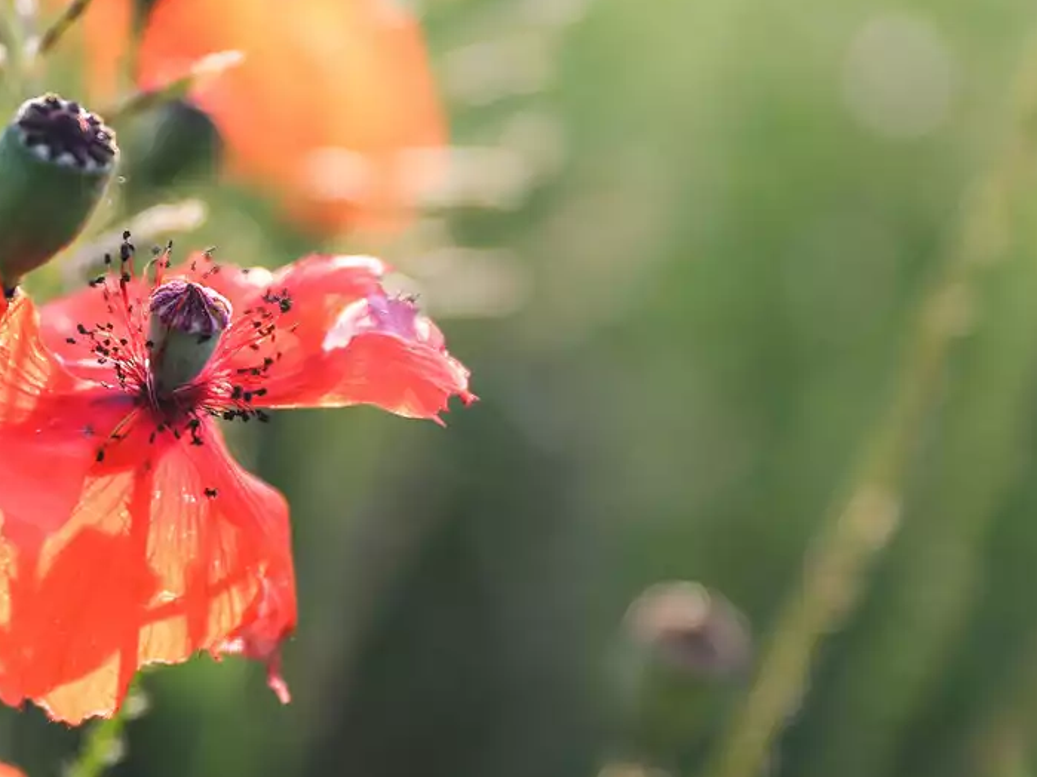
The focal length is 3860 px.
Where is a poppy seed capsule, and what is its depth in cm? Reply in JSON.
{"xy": [40, 184], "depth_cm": 31.5}
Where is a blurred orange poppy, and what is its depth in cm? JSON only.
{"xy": [263, 8], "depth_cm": 48.6}
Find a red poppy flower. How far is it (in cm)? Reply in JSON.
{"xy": [112, 458], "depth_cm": 33.6}
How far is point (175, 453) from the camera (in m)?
0.34
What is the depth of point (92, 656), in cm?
31.9
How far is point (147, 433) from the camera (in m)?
0.34
